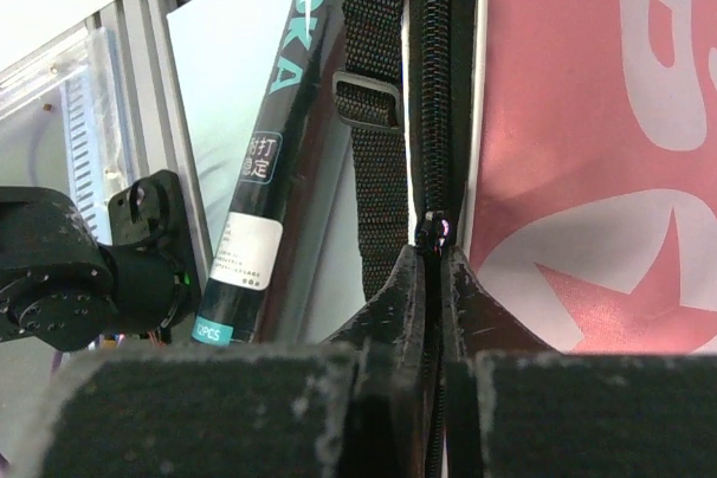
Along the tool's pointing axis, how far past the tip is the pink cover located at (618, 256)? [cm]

0.9 cm

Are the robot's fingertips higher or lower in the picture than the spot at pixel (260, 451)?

higher

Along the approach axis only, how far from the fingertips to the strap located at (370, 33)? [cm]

4.5 cm

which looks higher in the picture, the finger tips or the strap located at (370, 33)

the strap located at (370, 33)

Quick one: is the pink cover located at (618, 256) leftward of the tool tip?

no

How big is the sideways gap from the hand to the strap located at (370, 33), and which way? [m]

left by 0.018 m

